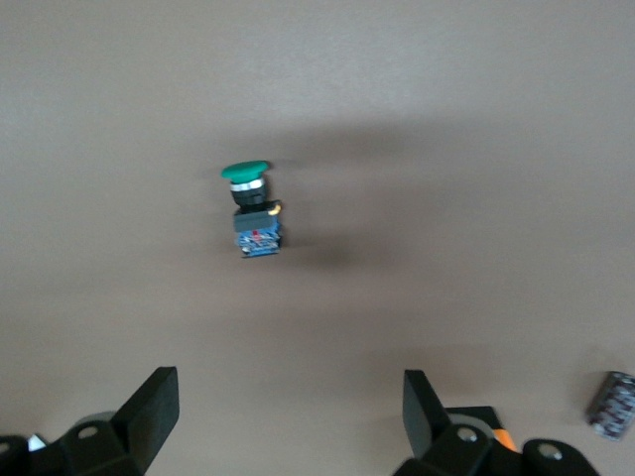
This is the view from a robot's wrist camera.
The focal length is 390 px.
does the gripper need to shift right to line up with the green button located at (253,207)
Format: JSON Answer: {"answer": false}
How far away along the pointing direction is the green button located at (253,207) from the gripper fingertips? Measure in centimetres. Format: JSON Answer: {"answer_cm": 16.7}
